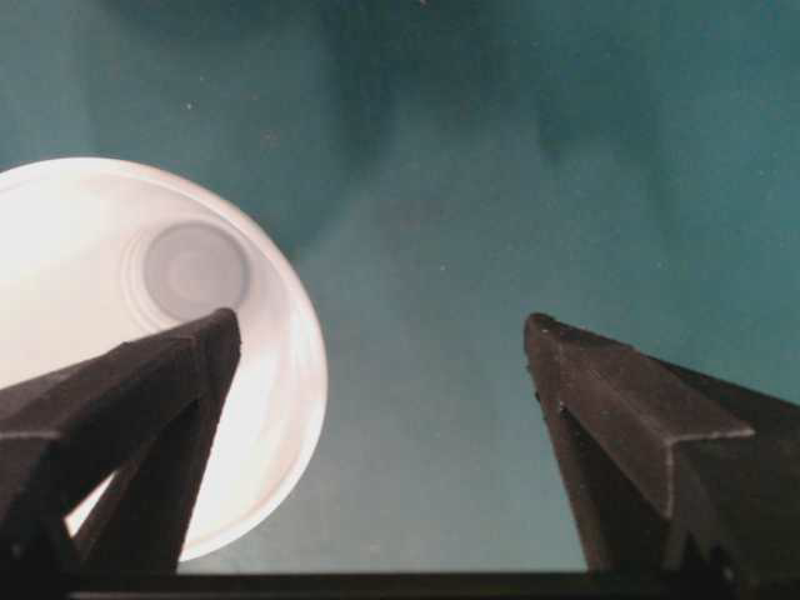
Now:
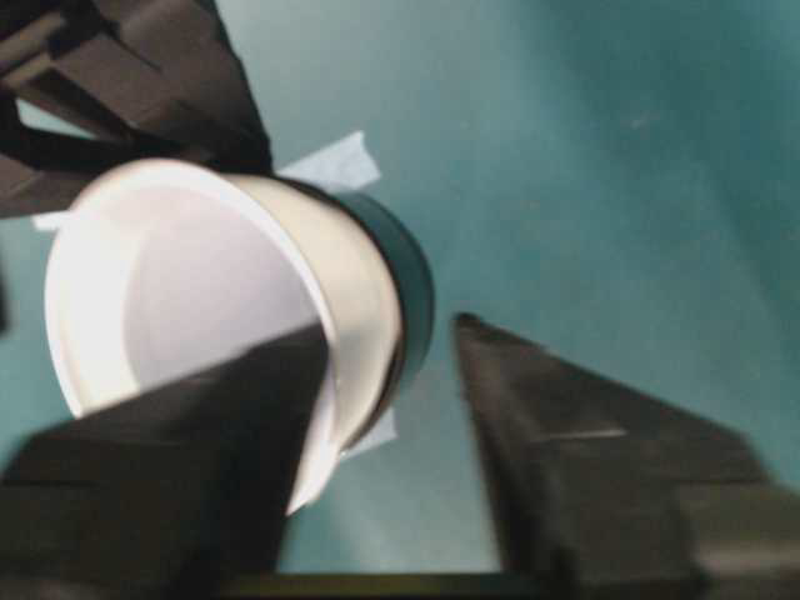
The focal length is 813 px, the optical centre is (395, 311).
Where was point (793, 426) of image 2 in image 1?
[681, 334]
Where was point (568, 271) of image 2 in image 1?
[451, 111]
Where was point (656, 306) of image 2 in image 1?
[554, 172]
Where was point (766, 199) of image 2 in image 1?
[708, 51]
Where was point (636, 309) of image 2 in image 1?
[529, 172]
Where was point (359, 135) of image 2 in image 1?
out of view
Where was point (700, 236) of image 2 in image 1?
[621, 88]
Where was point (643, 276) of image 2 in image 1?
[543, 131]
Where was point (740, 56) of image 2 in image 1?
out of view
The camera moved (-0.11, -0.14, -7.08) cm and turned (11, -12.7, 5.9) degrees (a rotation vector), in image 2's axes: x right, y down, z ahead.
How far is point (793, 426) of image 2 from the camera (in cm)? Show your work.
Same point in image 1: (681, 334)
Lens distortion: small
Without the rotation = (681, 334) rotated by (-11, 12.7, -5.9) degrees = (924, 461)
Disparity in x = 924 - 793 = 131 px
Pixels from centre = 924 - 395 = 529 px
Depth = (focal length * move right - pixels from centre * move ahead) / disparity = (813 * (-0.11) - 529 * (-7.08)) / 131 = (-89.43 - (-3745.32)) / 131 = 3655.89 / 131 = 27.9 cm
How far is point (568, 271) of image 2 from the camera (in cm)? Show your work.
Same point in image 1: (451, 111)
Lens distortion: small
Without the rotation = (451, 111) rotated by (-11, 12.7, -5.9) degrees = (620, 253)
Disparity in x = 620 - 568 = 52 px
Pixels from centre = 620 - 395 = 225 px
Depth = (focal length * move right - pixels from centre * move ahead) / disparity = (813 * (-0.11) - 225 * (-7.08)) / 52 = (-89.43 - (-1593)) / 52 = 1503.57 / 52 = 28.9 cm
